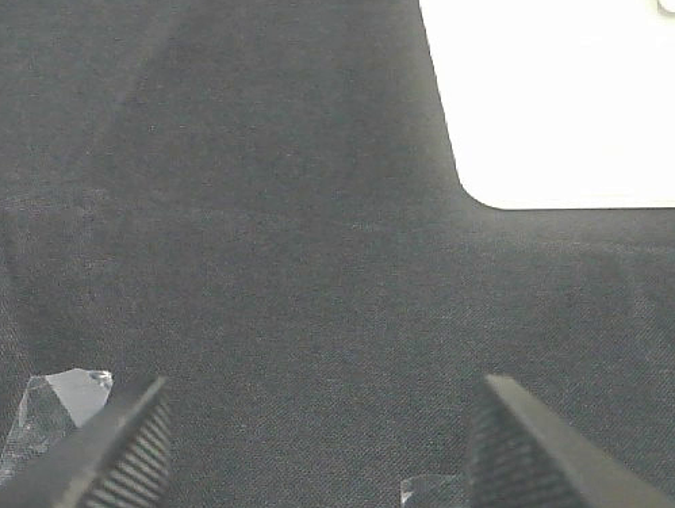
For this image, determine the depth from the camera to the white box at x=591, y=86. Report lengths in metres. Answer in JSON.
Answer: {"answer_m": 0.408}
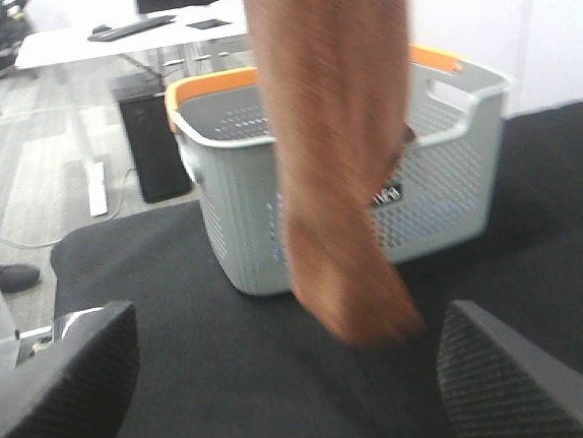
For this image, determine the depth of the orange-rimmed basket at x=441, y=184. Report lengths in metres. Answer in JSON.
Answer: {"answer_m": 0.476}
